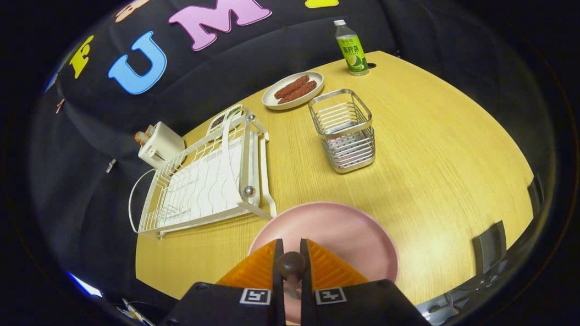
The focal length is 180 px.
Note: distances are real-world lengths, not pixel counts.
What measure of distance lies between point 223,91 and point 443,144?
30.58 inches

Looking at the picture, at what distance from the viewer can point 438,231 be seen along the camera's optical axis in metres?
0.150

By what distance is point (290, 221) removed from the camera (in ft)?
0.797

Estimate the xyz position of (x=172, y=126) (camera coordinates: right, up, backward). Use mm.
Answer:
(-587, 214, -749)

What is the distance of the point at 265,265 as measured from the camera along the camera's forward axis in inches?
3.79

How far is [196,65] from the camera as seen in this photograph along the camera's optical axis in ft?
1.814

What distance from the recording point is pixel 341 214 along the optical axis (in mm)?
215

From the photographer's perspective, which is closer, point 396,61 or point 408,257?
point 408,257

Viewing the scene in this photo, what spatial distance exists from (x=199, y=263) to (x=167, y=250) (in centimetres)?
17.0

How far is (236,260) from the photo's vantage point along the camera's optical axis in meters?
0.254

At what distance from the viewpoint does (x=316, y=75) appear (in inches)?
18.81

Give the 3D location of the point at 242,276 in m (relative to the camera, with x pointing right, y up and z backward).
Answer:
(-0.028, -0.075, -0.081)

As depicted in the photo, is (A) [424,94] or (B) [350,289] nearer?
(B) [350,289]

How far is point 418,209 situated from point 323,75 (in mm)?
516

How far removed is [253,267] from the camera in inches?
3.67

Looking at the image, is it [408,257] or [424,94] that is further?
[424,94]

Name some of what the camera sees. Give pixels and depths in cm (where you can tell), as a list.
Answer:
- wire basket [344, 129]
- spoon [290, 265]
- pink plate [347, 234]: 20.0 cm
- green bottle [351, 48]: 34.9 cm
- white dish rack [207, 183]: 41.8 cm
- wooden table [431, 173]: 19.9 cm

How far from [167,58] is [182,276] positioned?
866mm
